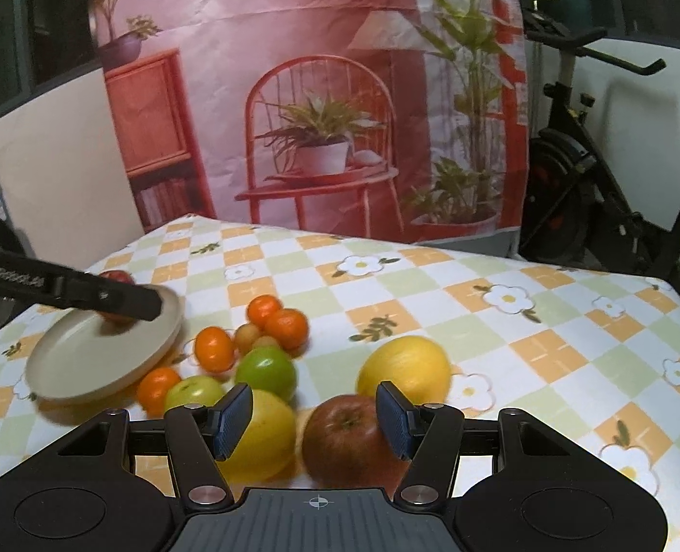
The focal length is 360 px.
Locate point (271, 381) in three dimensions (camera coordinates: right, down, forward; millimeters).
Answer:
(-46, 70, 231)

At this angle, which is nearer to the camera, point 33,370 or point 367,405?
point 367,405

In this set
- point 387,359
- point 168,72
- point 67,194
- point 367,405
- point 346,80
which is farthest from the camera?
point 67,194

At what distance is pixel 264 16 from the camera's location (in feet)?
2.398

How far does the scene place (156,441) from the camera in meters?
0.079

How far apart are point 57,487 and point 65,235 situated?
1.445 m

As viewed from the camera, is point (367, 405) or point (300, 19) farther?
point (300, 19)

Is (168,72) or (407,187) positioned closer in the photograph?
(168,72)

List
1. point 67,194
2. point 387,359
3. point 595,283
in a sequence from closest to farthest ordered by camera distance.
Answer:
point 387,359 → point 595,283 → point 67,194

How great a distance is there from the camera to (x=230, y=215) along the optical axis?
95.3 centimetres

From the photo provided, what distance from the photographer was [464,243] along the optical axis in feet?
3.930

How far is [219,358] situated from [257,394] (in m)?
0.091

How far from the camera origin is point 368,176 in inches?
39.74

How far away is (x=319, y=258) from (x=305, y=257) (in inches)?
0.76

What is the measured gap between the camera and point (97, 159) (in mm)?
1012

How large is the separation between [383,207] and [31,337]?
3.086 feet

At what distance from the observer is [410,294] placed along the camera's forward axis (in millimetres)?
376

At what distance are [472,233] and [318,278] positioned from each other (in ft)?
3.001

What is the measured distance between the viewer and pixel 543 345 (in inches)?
11.04

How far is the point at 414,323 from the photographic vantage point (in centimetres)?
33.1

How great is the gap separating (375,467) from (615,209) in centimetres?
98.3

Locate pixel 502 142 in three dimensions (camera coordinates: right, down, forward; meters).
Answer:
(0.539, -0.448, 1.053)

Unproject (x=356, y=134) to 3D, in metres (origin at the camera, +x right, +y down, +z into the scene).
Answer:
(0.049, -0.392, 0.945)
